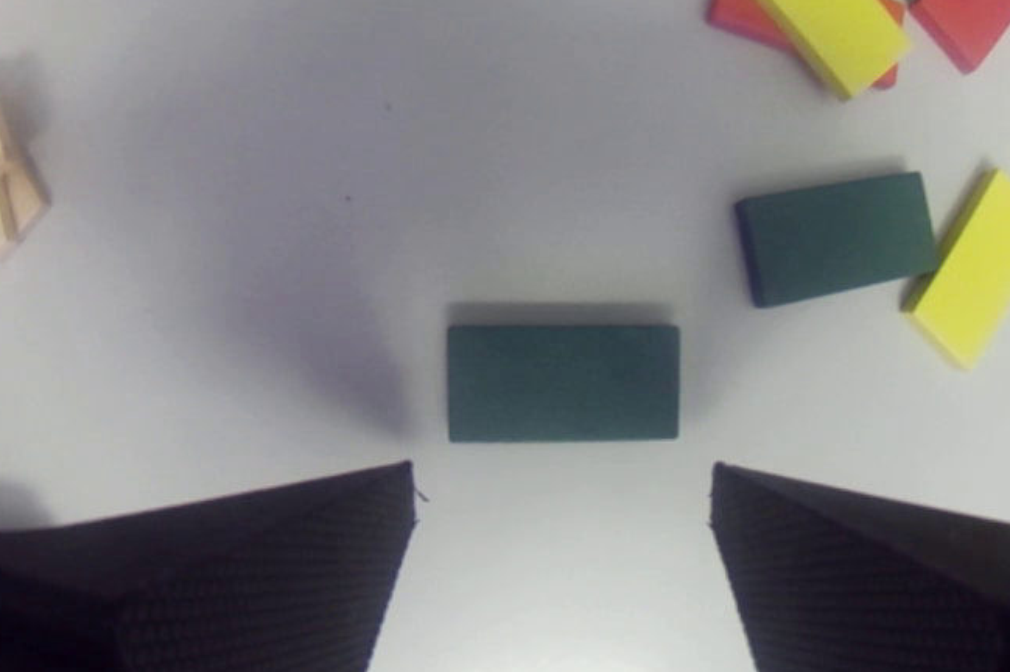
1. The yellow brick @ <976, 266> would fall on which page of a book spread, right or left, if the image is printed as-is?
A) right B) left
A) right
2. Spin the picture a full turn in its own plane. Which side of the yellow brick @ <976, 266> is the single green brick @ <564, 381> on then, left or right?
A) left B) right
A) left
